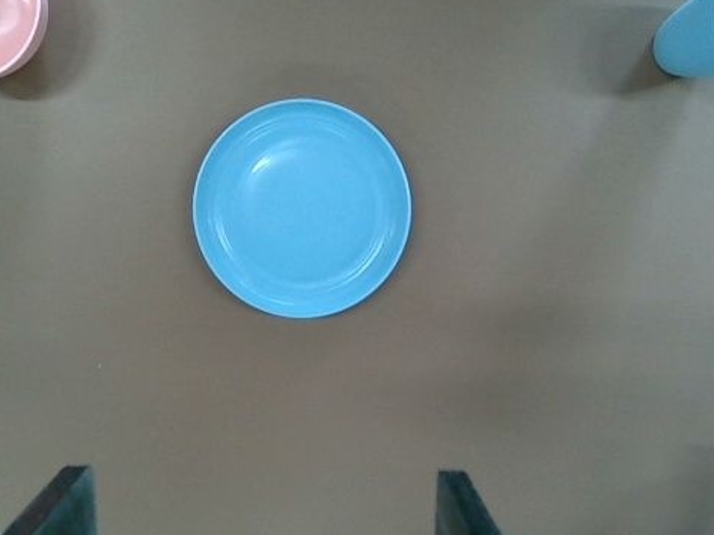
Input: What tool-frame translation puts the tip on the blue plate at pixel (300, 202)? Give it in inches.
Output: 0.2 in right; 3.1 in up; 15.6 in forward
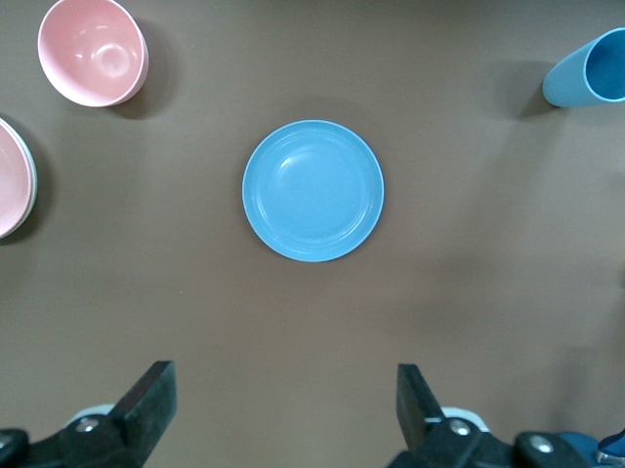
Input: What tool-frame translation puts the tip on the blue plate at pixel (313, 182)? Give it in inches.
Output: 0.5 in right; 3.6 in up; 15.6 in forward
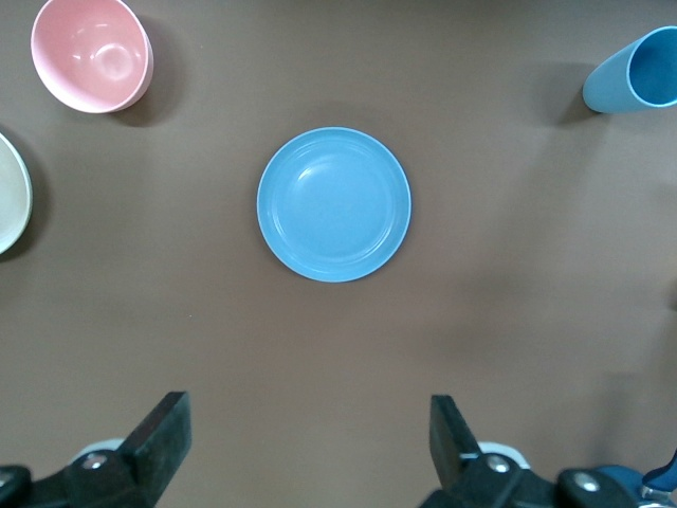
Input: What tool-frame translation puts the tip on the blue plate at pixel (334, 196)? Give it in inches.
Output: 0.2 in right; 3.7 in up; 15.5 in forward
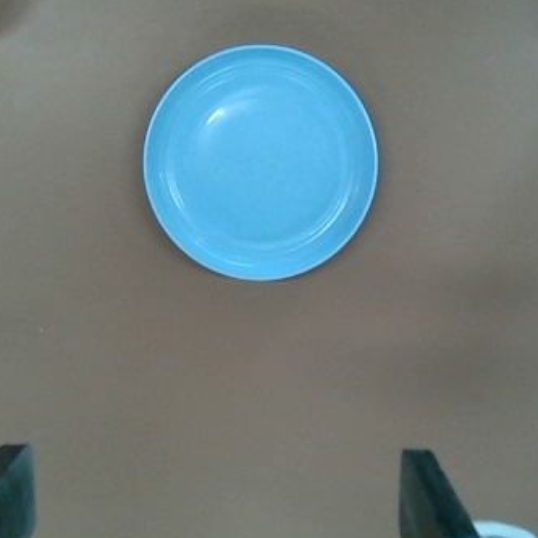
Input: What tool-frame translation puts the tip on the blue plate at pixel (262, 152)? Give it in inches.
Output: 0.5 in right; 3.5 in up; 15.6 in forward
